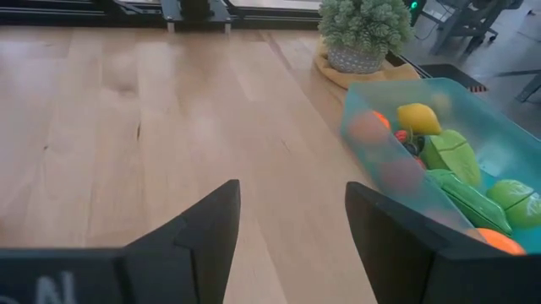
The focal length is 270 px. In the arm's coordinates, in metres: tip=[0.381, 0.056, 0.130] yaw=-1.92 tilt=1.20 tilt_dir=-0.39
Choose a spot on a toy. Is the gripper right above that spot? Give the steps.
Toy: at (516, 197)
Spot straight below the gripper: below the picture
Error right in the picture ≈ 0.259 m
Error up in the picture ≈ 0.108 m
Picture right, in the arm's axes = (cos(yaw), sin(yaw)) = (cos(-1.92), sin(-1.92)) = (-0.342, -0.940)
Picture up, in the arm's axes = (-sin(yaw), cos(yaw)) = (0.940, -0.342)
Move = error right × picture right + error up × picture up = 0.259 × (-0.342, -0.940) + 0.108 × (0.940, -0.342) = (0.013, -0.280) m
Goal = tip + move = (0.381, 0.056) + (0.013, -0.280) = (0.394, -0.224) m
Distance to move = √(0.013² + (-0.280)²) = 0.280 m
Lined up (within 0.02 m)? 0.280 ≥ 0.02, so no
